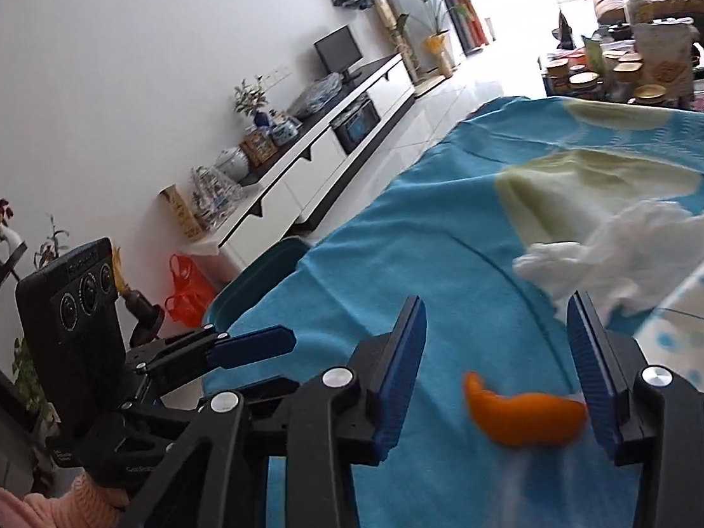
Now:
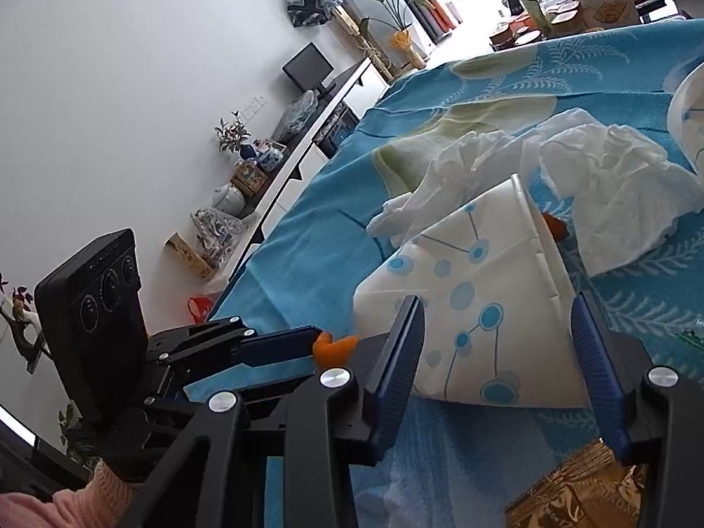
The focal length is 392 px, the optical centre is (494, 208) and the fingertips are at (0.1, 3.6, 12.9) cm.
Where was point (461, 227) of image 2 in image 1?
[702, 299]
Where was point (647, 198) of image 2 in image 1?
out of view
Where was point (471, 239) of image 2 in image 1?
out of view
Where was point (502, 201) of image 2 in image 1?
out of view
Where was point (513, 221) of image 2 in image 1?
out of view
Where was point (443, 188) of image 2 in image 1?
[620, 247]
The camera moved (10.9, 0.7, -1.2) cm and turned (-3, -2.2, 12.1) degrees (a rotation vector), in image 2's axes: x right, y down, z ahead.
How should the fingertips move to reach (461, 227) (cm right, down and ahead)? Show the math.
In image 1: (702, 299)
Lens distortion: too large to triangulate
Depth ≈ 15.1 cm
Right of the camera = (x - centre x) · depth / focal length = (461 - 494) · 15.1 / 392 = -1.3 cm
Down from the camera = (y - centre y) · depth / focal length = (227 - 208) · 15.1 / 392 = 0.7 cm
From the fingertips = (right, down, depth) - fingertips = (-1.3, 0.7, 15.1) - (0.1, 3.6, 12.9) = (-1.4, -2.9, 2.2) cm
Between the fingers? no
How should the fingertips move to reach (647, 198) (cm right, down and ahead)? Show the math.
In image 1: out of view, so can't triangulate
Depth ≈ 14.8 cm
Right of the camera ≈ 6.1 cm
Down from the camera ≈ -0.4 cm
From the fingertips = (right, down, depth) - fingertips = (6.1, -0.4, 14.8) - (0.1, 3.6, 12.9) = (6.0, -4.0, 1.9) cm
Between the fingers? no
